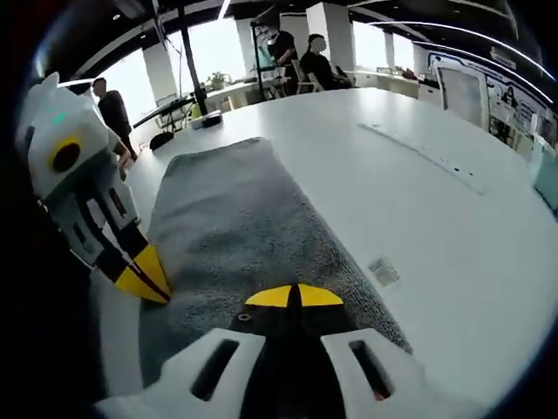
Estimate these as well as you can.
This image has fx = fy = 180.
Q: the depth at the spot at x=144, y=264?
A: 106 millimetres.
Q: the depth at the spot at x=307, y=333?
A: 61 millimetres.
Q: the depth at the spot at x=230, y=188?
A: 218 millimetres.
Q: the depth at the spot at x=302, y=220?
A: 167 millimetres.
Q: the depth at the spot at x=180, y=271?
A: 134 millimetres.
